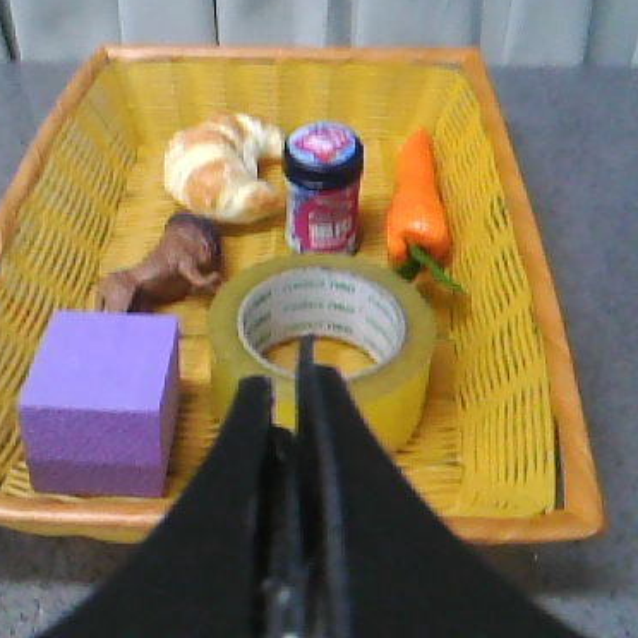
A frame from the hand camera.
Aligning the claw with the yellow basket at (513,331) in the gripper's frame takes 112mm to the right and 133mm down.
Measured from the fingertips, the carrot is 400mm away.
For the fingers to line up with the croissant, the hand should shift 40mm to the left.
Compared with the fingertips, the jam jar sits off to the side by 22mm to the right.
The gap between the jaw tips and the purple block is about 255mm.
